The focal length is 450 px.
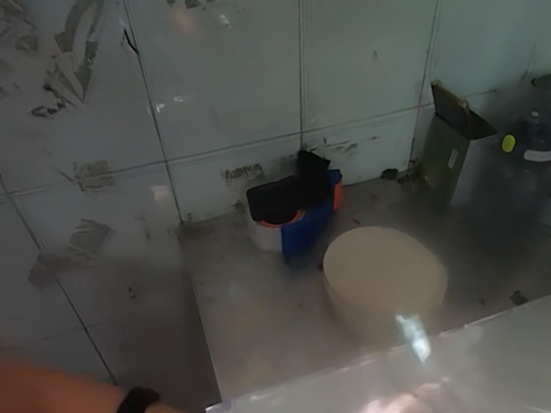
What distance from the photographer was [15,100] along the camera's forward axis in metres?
0.540

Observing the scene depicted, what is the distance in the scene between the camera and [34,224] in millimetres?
637

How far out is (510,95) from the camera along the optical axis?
2.464 feet

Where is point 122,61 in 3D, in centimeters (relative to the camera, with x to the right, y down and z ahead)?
(-18.1, -17.2, 54.7)

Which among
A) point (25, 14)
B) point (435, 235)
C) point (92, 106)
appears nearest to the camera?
point (25, 14)

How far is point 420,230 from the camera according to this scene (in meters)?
0.702

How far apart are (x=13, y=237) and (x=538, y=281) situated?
29.36 inches

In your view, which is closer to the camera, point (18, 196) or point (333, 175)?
point (18, 196)

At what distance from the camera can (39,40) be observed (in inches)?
20.02

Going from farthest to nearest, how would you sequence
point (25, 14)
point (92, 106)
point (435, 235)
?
1. point (435, 235)
2. point (92, 106)
3. point (25, 14)

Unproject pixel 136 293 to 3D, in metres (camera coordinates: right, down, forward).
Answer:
(-0.229, 0.144, 0.763)

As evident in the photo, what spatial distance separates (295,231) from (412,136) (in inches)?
10.57

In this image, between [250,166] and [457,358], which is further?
[250,166]

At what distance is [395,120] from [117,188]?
43.4cm

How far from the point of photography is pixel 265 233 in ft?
2.123

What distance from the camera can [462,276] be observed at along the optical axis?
675 millimetres

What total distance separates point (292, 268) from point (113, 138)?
0.298 meters

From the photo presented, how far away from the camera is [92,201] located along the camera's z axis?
645 mm

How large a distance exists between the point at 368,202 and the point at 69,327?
0.532 metres

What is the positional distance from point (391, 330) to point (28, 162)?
50.0 cm

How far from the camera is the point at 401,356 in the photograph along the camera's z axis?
49.7 centimetres

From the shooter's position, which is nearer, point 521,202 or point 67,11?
point 67,11

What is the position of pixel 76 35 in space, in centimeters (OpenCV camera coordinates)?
(-21.9, -18.9, 51.2)
